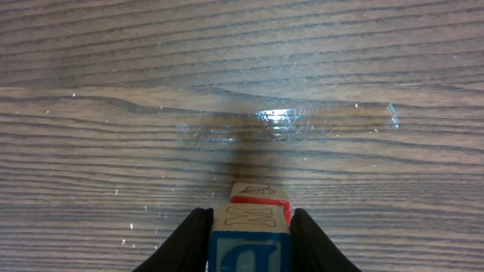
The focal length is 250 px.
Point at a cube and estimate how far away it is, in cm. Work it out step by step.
Location: (249, 245)
Endpoints: (210, 237), (290, 237)
Size in pixels = 290 - 210 = 80 px
True size: about 2.5 cm
Distance = focal length * true size / size in pixels = 250 * 2.5 / 80 = 7.8 cm
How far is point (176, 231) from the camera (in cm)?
7.7
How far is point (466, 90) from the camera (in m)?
0.143
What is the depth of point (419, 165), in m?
0.144
